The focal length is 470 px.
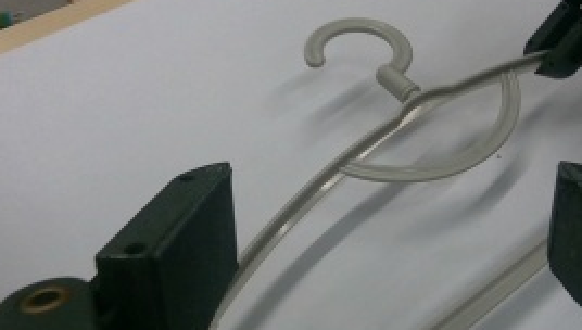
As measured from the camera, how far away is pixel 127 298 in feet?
0.24

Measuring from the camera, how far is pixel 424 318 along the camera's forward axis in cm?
20.3

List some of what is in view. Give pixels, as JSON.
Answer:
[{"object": "hanger", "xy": [459, 81]}]

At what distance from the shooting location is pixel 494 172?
0.26 metres

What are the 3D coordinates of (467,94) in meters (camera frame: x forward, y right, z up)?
(0.317, 0.124, 0.050)

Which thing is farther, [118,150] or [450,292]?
[118,150]

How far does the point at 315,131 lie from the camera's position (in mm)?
304

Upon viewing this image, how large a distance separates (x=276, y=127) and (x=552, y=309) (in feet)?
0.62

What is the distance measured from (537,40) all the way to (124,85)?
28.5cm

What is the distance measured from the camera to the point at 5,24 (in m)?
1.81

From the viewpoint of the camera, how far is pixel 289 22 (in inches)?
16.35

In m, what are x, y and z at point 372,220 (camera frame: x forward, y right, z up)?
(0.246, 0.043, -0.029)

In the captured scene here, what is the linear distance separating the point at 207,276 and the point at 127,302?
0.02 meters

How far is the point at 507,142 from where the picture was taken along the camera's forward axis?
10.98 inches

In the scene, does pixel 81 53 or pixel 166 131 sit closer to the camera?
pixel 166 131

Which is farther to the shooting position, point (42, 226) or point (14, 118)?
point (14, 118)

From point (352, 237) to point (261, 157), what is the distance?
0.268 feet

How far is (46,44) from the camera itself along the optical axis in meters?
0.41
